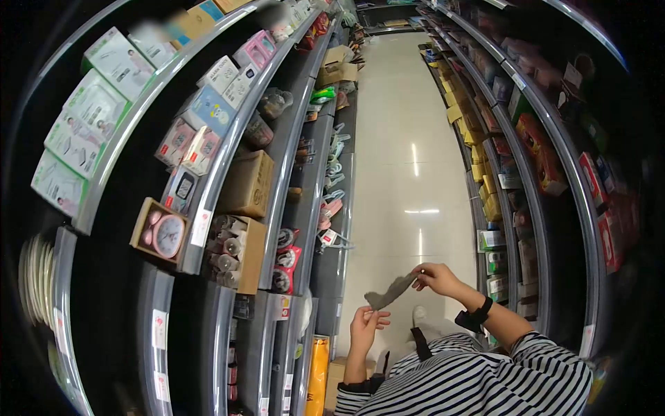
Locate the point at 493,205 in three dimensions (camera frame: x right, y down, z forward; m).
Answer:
(0.997, -0.012, 1.023)

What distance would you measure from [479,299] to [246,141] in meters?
0.99

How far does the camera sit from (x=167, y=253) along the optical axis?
0.40m

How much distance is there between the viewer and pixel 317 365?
1063mm

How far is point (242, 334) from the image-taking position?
2.240 ft

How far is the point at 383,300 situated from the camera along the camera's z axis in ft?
1.53

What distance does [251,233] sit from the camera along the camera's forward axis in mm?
674

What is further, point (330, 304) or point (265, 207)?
point (330, 304)

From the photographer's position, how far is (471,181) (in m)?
1.27

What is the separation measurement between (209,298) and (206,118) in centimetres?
52.8

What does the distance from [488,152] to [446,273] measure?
3.237 feet

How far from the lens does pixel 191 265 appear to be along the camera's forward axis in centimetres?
42.3

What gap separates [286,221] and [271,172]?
34.6 centimetres

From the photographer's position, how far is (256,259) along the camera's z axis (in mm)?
683

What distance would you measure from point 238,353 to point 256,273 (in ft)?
1.25

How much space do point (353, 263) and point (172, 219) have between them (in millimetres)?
1251

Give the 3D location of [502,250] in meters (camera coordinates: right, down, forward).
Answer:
(1.050, 0.259, 0.971)

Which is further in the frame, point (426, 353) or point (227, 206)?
point (227, 206)

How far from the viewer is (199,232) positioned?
0.46 metres

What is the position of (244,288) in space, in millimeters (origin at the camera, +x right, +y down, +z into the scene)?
(-283, 265, 624)

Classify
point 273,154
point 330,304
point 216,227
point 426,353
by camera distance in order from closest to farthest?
point 426,353 < point 216,227 < point 273,154 < point 330,304

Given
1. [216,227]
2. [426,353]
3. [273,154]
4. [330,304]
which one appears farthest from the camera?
[330,304]
